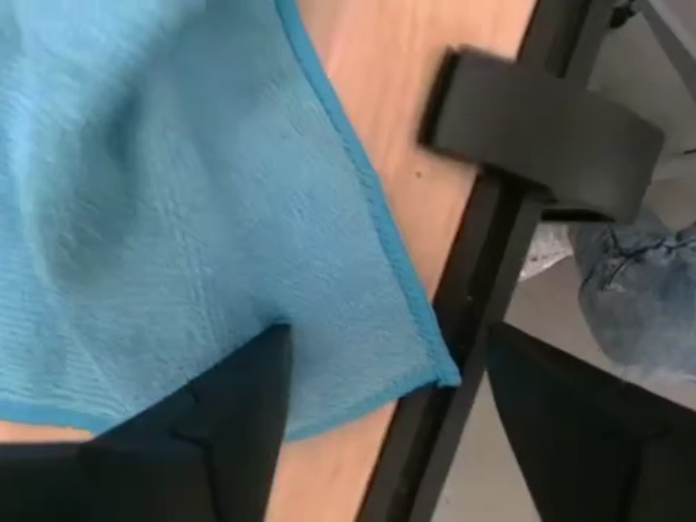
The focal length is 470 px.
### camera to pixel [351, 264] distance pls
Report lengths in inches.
4.7

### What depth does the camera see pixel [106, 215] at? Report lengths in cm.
11.0

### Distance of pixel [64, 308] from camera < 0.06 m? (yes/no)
No

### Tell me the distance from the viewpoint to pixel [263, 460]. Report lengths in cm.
8.2

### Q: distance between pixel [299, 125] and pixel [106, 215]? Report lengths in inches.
2.0

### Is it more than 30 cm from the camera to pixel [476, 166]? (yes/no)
No

